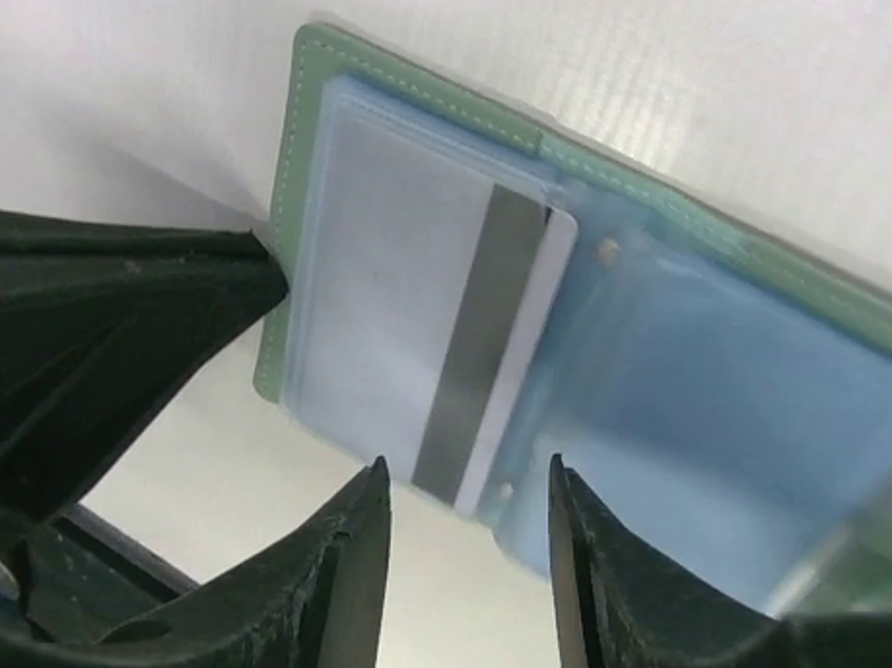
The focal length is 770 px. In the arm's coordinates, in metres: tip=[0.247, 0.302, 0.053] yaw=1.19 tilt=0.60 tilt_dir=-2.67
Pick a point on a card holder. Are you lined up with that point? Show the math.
Card holder: at (514, 301)
Going straight down, the gripper lands at: (535, 409)
Error right in the image ≈ -0.007 m
Error up in the image ≈ 0.024 m
Image right, in the arm's axes = (cos(yaw), sin(yaw)) = (cos(1.19), sin(1.19)) = (0.372, 0.928)
Image up, in the arm's axes = (-sin(yaw), cos(yaw)) = (-0.928, 0.372)
Move = error right × image right + error up × image up = -0.007 × (0.372, 0.928) + 0.024 × (-0.928, 0.372) = (-0.025, 0.002) m
Target = tip + move = (0.247, 0.302) + (-0.025, 0.002) = (0.222, 0.304) m
Distance to move = √((-0.025)² + 0.002²) = 0.025 m
Lined up (within 0.02 m)? 0.025 ≥ 0.02, so no
